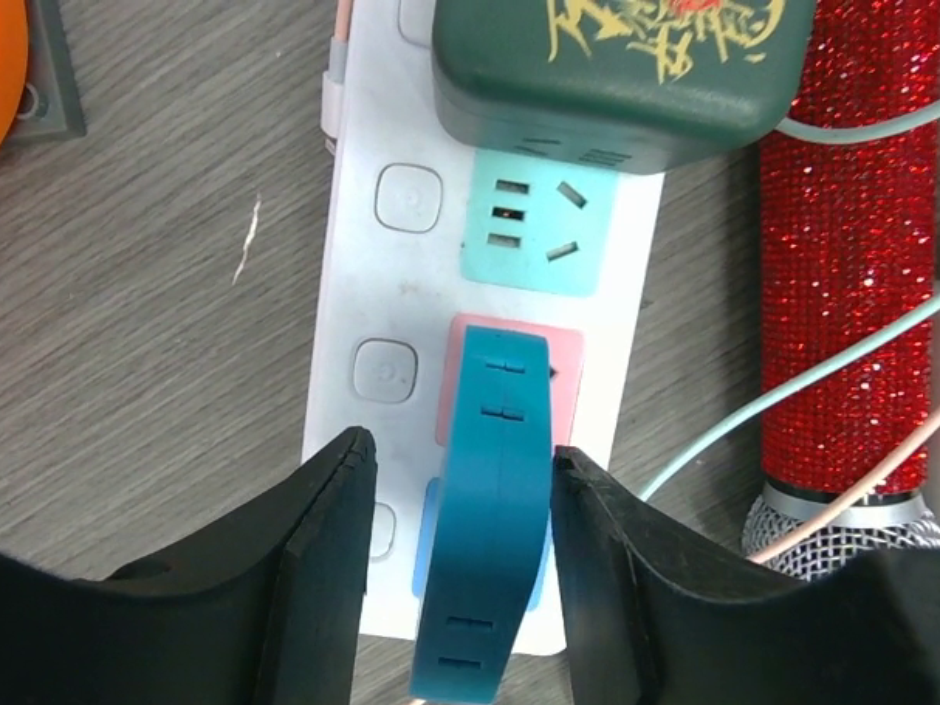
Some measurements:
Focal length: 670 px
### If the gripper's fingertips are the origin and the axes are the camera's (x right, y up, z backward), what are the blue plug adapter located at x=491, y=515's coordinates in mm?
(6, -3, 48)

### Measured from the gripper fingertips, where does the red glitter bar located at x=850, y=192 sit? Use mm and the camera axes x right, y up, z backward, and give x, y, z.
(91, 61, -6)

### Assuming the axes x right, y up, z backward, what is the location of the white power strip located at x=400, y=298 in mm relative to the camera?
(-18, 18, -162)

